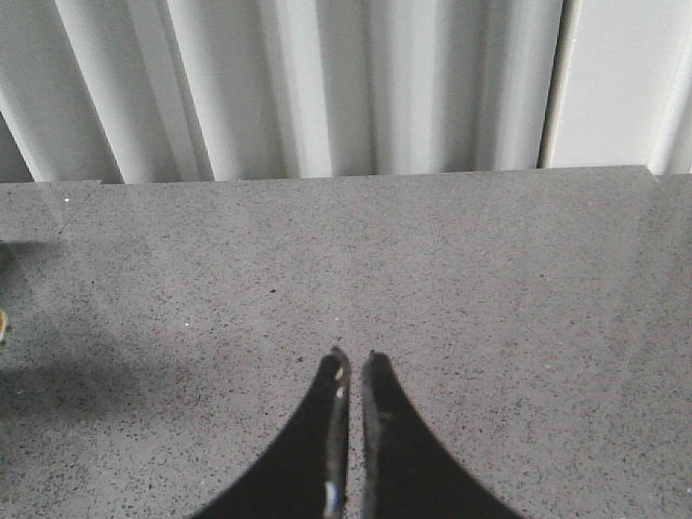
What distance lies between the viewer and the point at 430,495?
2.58 inches

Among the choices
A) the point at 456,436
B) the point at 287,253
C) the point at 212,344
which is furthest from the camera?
the point at 287,253

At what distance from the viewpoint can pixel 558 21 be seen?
0.56m

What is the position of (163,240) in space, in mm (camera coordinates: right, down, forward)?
(-205, -8, 585)

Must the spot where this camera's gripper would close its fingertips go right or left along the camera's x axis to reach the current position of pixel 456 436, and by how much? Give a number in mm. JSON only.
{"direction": "right", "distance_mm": 74}

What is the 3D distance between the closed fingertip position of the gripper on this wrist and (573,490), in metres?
0.28

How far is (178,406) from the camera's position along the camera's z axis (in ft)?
1.34

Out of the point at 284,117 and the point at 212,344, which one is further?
the point at 284,117

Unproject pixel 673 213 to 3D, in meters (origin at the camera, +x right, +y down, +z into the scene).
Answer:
(0.333, -0.036, 0.550)

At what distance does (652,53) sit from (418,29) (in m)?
0.24

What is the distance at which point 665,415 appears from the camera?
37.0cm

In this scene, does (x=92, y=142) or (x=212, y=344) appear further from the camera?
(x=92, y=142)

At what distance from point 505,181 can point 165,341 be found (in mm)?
413

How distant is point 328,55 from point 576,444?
454 mm

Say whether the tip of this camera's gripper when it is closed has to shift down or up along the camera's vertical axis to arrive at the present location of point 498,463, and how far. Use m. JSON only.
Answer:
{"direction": "down", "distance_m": 0.111}

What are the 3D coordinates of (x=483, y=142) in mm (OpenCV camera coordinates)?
(166, -131, 657)

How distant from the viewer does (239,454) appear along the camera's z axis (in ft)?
1.22

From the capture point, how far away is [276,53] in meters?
0.61

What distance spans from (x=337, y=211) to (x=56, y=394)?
32.4cm

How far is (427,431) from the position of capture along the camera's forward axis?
8.3cm

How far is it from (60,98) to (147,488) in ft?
1.67

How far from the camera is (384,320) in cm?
46.3

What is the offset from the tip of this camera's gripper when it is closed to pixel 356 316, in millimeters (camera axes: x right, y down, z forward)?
(5, 29, 352)

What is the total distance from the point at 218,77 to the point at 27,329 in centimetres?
33.3

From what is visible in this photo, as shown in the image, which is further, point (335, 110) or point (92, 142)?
point (92, 142)

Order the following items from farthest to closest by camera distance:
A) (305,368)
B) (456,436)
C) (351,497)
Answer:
(305,368), (456,436), (351,497)

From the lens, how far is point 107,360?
0.45 metres
